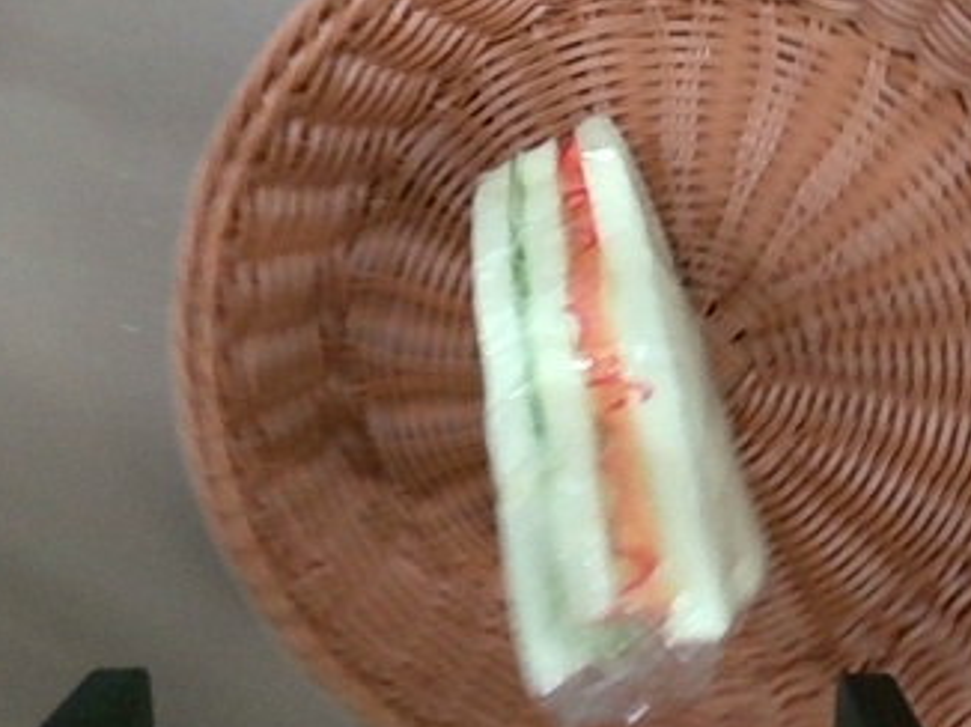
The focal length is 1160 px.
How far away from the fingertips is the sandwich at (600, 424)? About 11.7 cm.
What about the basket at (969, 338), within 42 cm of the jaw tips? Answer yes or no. Yes.
